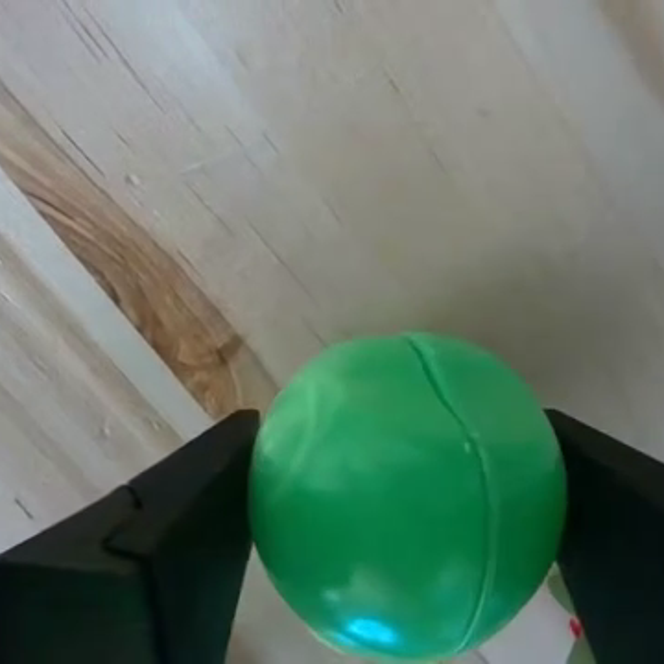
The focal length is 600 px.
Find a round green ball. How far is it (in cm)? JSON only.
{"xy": [408, 473], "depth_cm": 7.5}
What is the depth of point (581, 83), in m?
0.106
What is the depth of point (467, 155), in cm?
10.9
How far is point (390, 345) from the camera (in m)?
0.089
